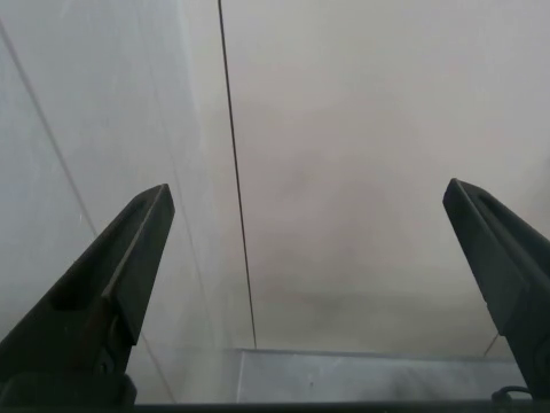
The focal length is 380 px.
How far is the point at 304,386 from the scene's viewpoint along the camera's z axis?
0.713 m

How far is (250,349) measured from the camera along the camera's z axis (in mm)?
759

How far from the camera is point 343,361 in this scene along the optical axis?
74.5 cm

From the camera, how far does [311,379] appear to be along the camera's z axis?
0.721 m

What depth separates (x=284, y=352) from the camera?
758 mm

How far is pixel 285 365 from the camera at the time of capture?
74.0 centimetres
